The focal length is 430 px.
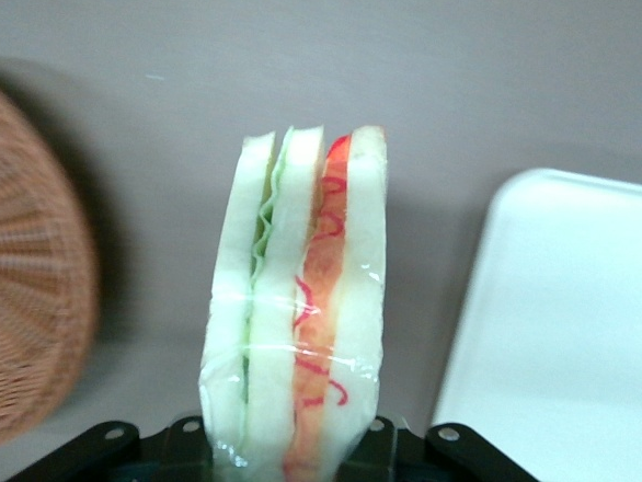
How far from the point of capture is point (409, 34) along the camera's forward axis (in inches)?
10.78

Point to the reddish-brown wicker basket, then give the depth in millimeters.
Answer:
[26, 301], 320 millimeters

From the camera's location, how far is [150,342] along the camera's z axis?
13.18 inches

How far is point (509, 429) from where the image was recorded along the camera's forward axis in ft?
1.076

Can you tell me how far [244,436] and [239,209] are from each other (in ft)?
0.209

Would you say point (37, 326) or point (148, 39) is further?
point (37, 326)

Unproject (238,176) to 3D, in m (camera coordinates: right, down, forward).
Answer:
(-0.026, -0.020, 0.138)

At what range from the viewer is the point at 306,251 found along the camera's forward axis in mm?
118

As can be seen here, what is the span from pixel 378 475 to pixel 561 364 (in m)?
0.286

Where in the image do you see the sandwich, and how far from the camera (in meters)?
(300, 336), 0.107 meters

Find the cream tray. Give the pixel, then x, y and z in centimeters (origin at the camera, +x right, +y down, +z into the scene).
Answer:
(569, 336), at (18.4, 7.1, 30.7)

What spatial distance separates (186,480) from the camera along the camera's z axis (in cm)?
8.7

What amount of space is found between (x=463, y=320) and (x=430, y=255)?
55 mm

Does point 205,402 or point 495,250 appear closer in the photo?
point 205,402

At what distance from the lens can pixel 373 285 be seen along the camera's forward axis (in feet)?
0.373

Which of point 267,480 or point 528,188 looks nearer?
point 267,480

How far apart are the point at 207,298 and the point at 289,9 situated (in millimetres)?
209

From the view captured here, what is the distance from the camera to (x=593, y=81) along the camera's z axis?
0.272 meters

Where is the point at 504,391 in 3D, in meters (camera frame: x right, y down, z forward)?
(0.142, 0.116, 0.320)

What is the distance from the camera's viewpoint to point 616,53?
0.267 meters
